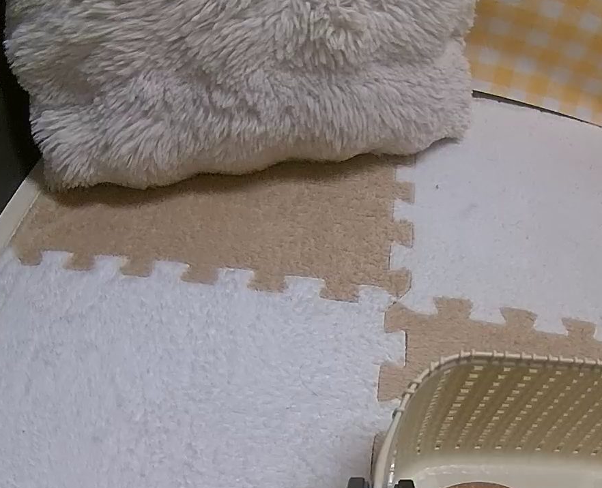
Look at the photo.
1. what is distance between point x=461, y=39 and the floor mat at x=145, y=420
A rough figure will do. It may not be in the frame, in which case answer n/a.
A straight line from point x=461, y=39 to the floor mat at x=145, y=420 would be 38 cm long.
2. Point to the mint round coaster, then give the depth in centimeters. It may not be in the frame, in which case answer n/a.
n/a
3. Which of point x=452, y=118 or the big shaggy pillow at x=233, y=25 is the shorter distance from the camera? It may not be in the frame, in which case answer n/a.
In the depth comparison of point x=452, y=118 and the big shaggy pillow at x=233, y=25, the closer one is the big shaggy pillow at x=233, y=25.
